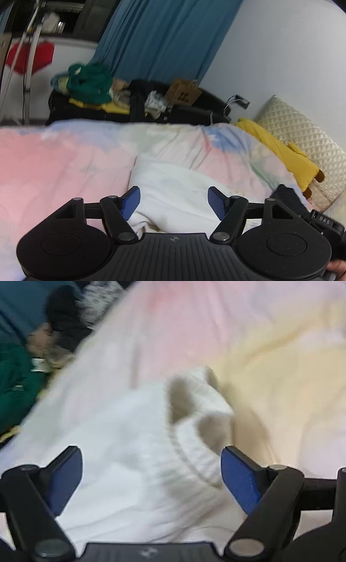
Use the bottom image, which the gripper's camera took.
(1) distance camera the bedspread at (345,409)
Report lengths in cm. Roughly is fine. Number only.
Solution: 27
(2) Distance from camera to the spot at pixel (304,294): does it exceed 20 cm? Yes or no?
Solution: yes
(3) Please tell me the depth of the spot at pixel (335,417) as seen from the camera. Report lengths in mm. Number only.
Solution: 271
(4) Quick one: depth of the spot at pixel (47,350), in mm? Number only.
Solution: 1391
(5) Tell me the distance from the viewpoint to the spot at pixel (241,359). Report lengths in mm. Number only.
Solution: 388
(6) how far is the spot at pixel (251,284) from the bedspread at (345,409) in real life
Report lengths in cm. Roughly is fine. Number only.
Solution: 26
